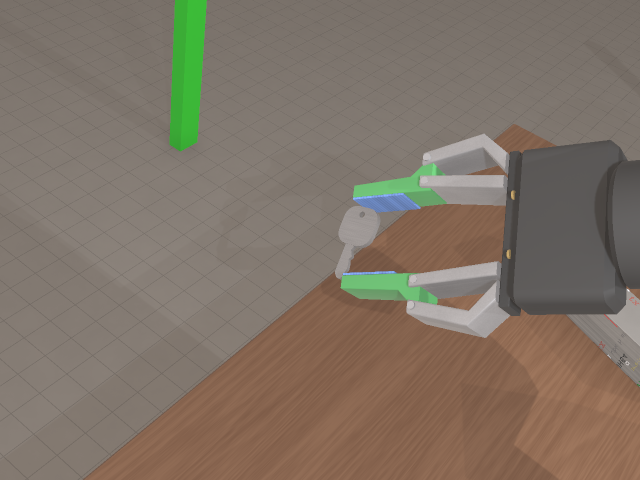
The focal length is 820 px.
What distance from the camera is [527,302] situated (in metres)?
0.42

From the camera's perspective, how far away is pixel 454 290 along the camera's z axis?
462 mm

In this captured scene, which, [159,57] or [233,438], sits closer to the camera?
[233,438]

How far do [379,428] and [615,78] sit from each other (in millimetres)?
2086

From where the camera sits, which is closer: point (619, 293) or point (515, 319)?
point (619, 293)

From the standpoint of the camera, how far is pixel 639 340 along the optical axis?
73.5cm

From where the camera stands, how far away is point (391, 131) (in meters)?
2.07

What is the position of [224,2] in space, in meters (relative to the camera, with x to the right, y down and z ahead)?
(-0.284, -0.705, 2.438)

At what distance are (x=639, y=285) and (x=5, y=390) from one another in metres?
1.18

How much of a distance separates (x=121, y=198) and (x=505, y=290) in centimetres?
140.4

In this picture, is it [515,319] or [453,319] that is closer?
[453,319]

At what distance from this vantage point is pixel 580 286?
1.329 feet

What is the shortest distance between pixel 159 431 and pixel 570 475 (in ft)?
1.08

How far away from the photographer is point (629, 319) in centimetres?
75.3

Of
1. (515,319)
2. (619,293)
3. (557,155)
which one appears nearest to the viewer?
(619,293)

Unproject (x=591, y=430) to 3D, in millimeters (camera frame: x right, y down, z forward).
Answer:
(231, 162, 700)

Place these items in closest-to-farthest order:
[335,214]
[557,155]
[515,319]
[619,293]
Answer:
[619,293] → [557,155] → [515,319] → [335,214]

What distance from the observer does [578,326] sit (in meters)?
0.79

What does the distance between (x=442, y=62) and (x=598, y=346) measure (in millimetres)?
1719

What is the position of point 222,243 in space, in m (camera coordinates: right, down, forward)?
(-0.200, 0.007, 1.680)

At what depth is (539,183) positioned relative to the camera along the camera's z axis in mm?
436

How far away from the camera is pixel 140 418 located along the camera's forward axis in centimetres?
134.7

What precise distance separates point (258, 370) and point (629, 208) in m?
0.38
